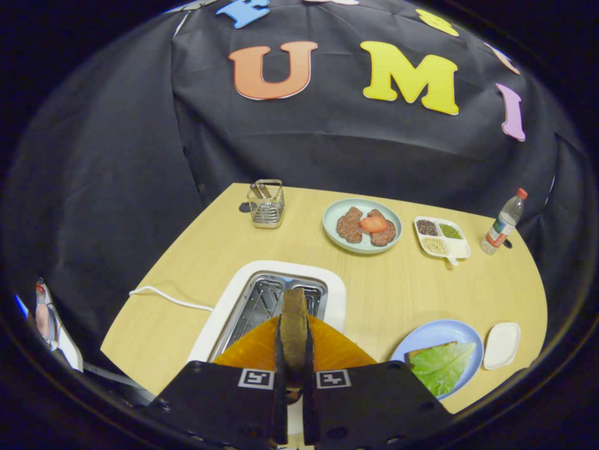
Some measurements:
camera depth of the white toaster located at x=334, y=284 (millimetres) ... 184
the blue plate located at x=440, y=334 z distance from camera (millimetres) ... 232
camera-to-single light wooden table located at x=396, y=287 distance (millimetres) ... 346
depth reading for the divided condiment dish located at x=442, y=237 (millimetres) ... 432
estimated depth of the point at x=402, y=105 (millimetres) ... 498
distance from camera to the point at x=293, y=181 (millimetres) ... 775
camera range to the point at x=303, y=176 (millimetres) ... 754
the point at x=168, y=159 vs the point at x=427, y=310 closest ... point at x=427, y=310
